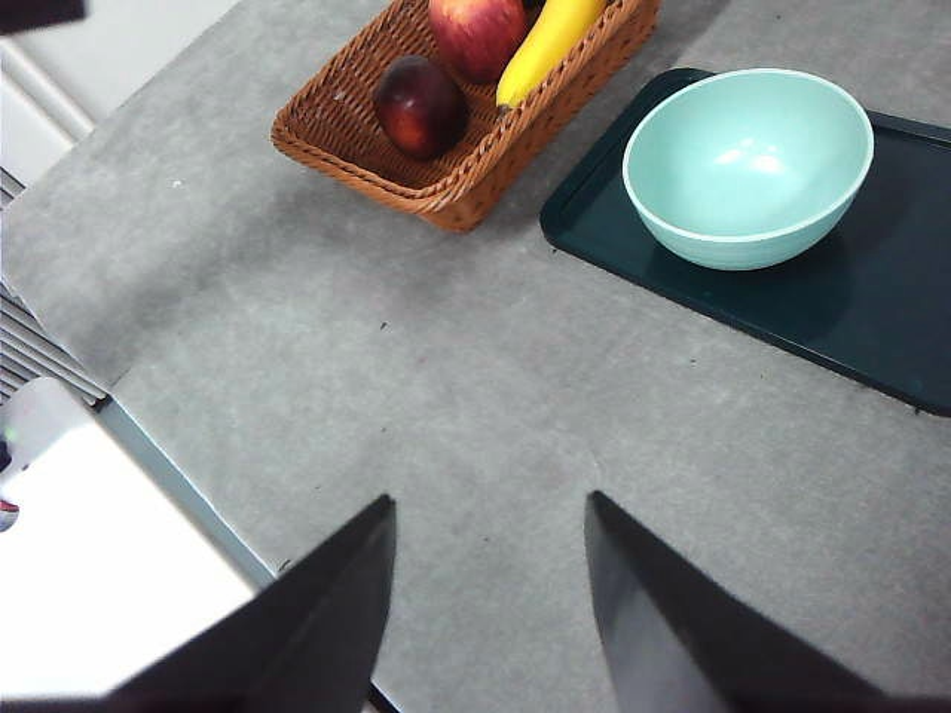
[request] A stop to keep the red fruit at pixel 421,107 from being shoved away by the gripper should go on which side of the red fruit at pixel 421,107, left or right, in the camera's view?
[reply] left
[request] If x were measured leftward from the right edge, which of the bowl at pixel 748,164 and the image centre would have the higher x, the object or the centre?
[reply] the centre
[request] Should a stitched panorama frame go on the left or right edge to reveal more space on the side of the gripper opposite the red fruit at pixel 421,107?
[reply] right
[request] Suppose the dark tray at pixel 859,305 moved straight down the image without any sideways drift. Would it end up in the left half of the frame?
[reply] no
